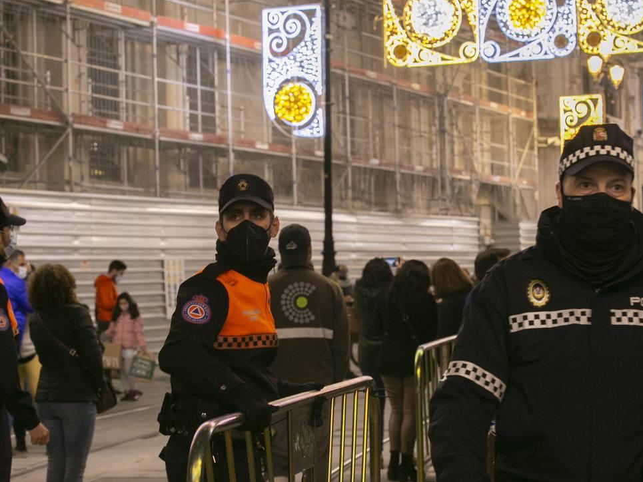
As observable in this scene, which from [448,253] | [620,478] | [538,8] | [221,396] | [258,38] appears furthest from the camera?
[448,253]

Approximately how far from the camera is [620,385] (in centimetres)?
343

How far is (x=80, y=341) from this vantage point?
315 inches

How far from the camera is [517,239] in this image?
39558 mm

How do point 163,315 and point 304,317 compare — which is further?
point 163,315

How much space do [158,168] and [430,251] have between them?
11.5 metres

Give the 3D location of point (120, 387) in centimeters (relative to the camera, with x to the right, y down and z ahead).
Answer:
(-283, 206, 1844)

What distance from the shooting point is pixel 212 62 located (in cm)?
2687

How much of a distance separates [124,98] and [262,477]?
65.5 feet

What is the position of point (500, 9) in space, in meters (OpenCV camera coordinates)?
(2.01, -2.60, 14.67)

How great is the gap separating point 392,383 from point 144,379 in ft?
24.1

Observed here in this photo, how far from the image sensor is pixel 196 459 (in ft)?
13.3

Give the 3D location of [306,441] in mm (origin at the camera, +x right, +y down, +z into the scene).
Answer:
(-58, 791, 5155)

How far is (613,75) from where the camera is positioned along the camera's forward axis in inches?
1170

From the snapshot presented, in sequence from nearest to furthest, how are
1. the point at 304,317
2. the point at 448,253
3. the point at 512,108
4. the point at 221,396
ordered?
the point at 221,396 → the point at 304,317 → the point at 448,253 → the point at 512,108

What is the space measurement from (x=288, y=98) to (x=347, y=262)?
11.1 meters

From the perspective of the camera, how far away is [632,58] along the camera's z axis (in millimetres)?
49744

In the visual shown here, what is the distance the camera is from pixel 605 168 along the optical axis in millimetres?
3604

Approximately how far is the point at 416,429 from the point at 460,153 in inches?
1170

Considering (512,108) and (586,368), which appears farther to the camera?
(512,108)

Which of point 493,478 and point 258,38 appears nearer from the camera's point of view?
point 493,478

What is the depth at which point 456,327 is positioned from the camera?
34.0 ft

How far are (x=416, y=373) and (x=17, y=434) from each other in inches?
190
